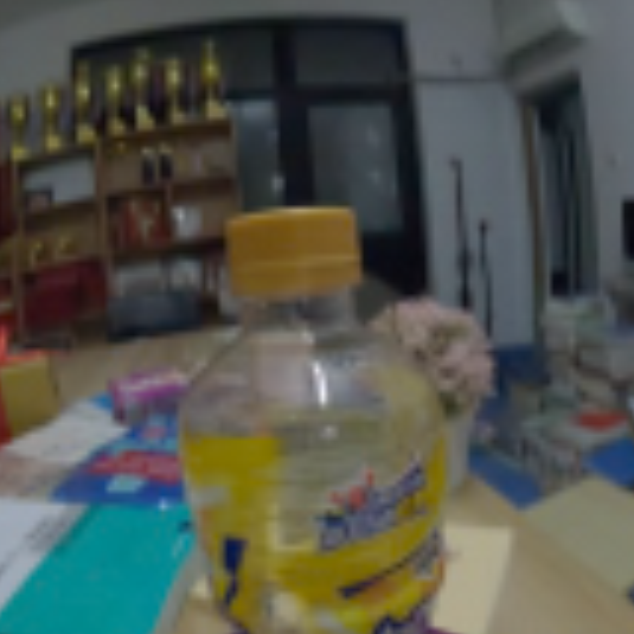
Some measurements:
Prompt: Give me the depth of the surface at (180, 174). Use cm. No need to be exact.
Response: 296 centimeters.

Prompt: quick q: the surface at (512, 210) farther from cam than the surface at (524, 26)? Write 1 for yes and 0 for no.
Response: 1

Prompt: does the surface at (251, 2) exceed 100 centimeters in distance from the camera
Write 1 for yes and 0 for no.
Response: 1

Prompt: Are the camera and the surface at (14, 299) separated by more than 460 centimeters? Write 1 for yes and 0 for no.
Response: 0

Prompt: I want to know how far the surface at (328, 281) is from the camera. Use cm. No need to be exact.
Response: 11 centimeters.

Prompt: Looking at this photo, what's the depth of the surface at (91, 91), in cm? No need to be exact.
Response: 283 centimeters.

